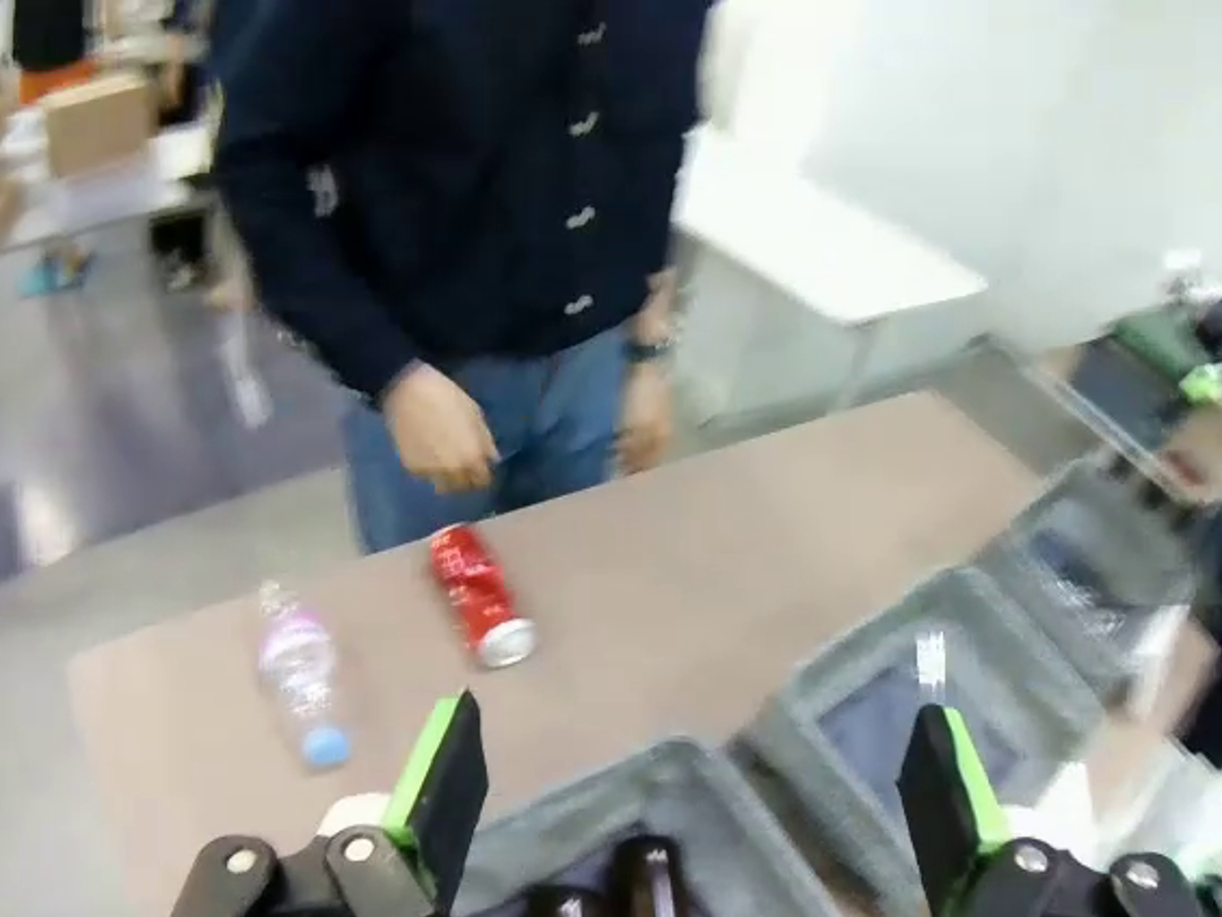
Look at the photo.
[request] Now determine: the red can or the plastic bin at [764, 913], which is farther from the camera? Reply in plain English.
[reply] Comparing how far the red can and the plastic bin at [764, 913] are from the camera, the farther is the red can.
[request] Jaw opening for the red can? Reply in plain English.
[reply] The red can is approximately 5 cm in width.
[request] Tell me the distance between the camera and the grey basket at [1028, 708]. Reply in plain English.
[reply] From the look of it, the grey basket at [1028, 708] is 68 cm from the camera.
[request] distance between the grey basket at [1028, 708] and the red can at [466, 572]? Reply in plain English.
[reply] The 3D distance between the grey basket at [1028, 708] and the red can at [466, 572] comes to 54 cm.
